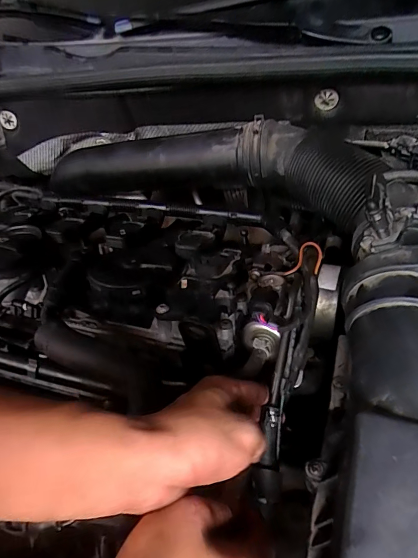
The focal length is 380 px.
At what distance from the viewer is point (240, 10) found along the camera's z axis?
57.6 cm

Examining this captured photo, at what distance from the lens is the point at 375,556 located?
0.588ft

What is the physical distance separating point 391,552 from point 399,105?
0.483 m

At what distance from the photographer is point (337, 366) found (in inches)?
13.71

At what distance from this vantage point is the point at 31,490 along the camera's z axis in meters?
0.193

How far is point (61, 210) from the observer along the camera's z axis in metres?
0.551

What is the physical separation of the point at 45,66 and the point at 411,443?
28.31 inches

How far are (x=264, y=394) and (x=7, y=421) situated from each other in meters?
0.198

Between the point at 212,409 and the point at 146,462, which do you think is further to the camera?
the point at 212,409

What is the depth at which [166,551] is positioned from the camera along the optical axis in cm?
19.4

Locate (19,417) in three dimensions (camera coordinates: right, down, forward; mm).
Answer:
(-100, 73, 201)

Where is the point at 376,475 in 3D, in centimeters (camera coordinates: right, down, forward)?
(8.7, 10.2, 19.9)

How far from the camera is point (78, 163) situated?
0.612 metres

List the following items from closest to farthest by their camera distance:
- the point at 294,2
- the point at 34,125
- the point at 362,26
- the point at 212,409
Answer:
the point at 212,409 → the point at 362,26 → the point at 294,2 → the point at 34,125

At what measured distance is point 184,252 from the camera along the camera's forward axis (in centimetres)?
41.2

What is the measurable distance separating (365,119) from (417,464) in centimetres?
44.9

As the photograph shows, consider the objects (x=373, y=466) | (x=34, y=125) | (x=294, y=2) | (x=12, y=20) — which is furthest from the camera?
(x=12, y=20)

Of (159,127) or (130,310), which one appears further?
(159,127)

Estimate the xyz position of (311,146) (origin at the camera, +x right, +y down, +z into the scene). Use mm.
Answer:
(111, -145, 416)

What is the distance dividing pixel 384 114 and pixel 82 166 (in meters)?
0.444

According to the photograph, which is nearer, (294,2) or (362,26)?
(362,26)

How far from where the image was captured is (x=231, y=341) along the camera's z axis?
1.234 feet

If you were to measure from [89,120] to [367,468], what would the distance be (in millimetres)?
617
